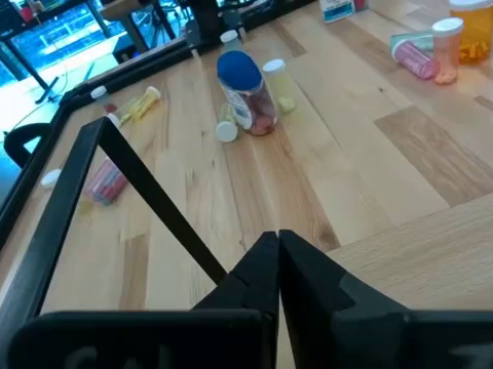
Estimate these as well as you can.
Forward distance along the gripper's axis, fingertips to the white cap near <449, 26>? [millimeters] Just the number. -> 258
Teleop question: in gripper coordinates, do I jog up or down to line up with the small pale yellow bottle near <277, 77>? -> up
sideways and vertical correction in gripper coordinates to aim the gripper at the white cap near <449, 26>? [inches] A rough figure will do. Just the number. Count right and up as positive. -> [+7, +4]
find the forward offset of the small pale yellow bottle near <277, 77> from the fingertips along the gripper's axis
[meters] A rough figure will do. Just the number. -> 0.32
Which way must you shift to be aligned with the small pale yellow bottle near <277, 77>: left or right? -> right
